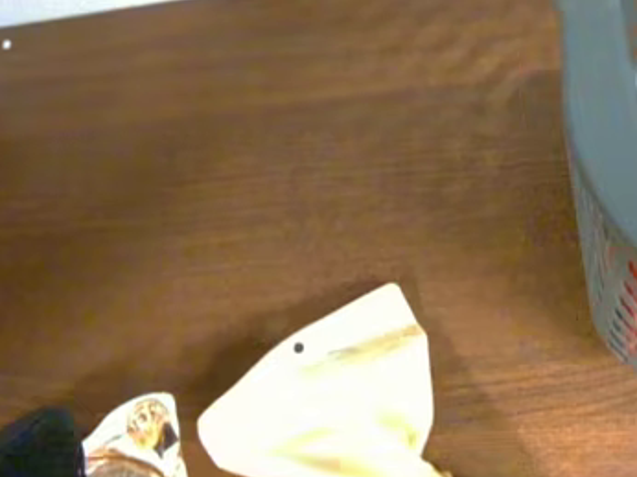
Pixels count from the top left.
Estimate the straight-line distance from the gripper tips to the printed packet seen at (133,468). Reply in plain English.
The fingertips are 0.327 m from the printed packet seen at (133,468).

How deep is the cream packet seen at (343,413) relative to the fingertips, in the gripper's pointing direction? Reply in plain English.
Approx. 0.207 m.

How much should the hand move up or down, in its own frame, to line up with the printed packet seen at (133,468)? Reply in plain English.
The up/down move of the end effector in its own frame that lines it up with the printed packet seen at (133,468) is 0.215 m down.

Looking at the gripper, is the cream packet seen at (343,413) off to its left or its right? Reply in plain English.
It's left for the cream packet seen at (343,413).

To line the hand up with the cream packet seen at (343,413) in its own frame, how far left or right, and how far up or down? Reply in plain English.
To line the gripper up with the cream packet seen at (343,413) in its own frame, it should move 0.035 m left and 0.188 m down.

